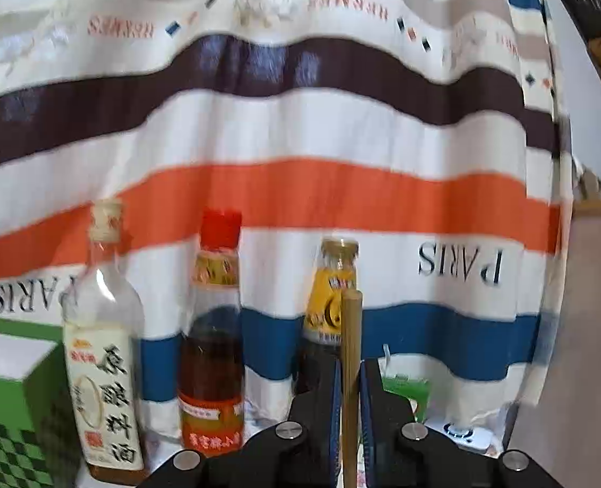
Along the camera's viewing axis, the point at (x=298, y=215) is 28 centimeters out.
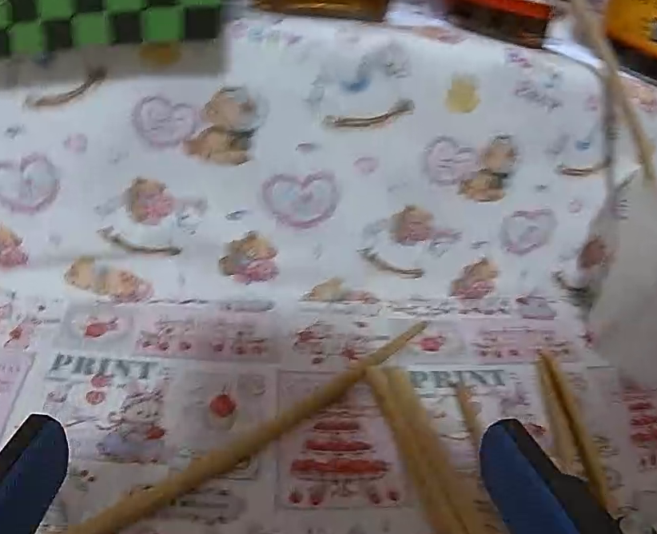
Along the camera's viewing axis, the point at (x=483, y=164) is 23 centimeters out.
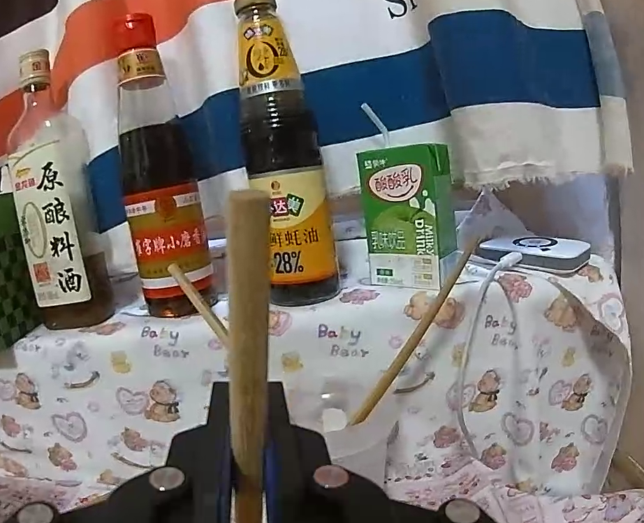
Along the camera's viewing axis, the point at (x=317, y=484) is 8 centimeters out.
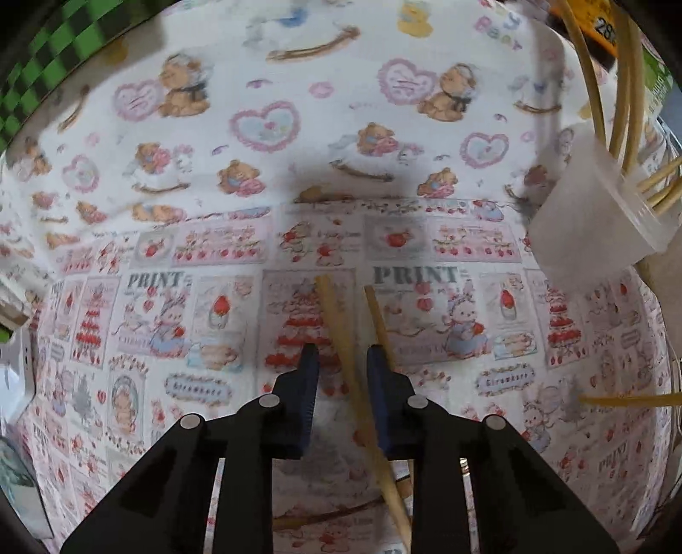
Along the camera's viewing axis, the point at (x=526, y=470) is 4 centimeters out.
